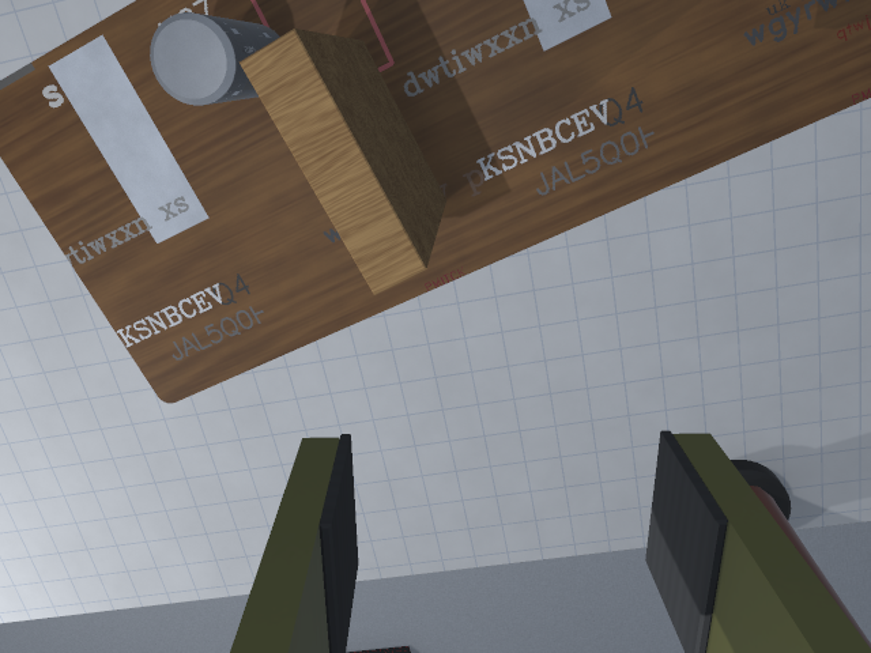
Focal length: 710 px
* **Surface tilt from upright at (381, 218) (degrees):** 90 deg
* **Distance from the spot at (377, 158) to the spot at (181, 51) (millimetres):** 143 mm
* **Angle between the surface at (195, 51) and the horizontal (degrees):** 0 deg
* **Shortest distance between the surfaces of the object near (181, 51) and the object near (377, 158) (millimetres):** 28 mm
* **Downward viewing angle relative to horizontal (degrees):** 69 deg
